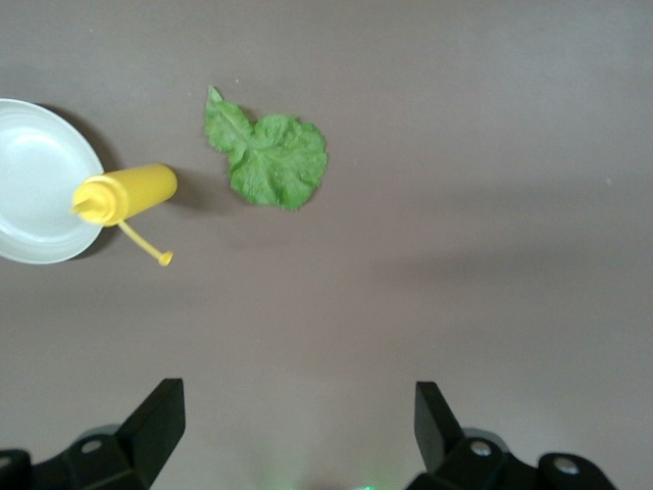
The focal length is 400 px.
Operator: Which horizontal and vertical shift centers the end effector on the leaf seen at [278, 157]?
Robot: 4.8 centimetres to the left, then 13.0 centimetres up
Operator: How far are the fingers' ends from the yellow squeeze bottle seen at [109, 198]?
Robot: 28.6 centimetres
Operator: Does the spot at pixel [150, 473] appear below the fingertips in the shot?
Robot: yes
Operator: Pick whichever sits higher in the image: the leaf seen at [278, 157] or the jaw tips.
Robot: the leaf seen at [278, 157]
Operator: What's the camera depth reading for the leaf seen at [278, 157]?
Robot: 48.0 centimetres
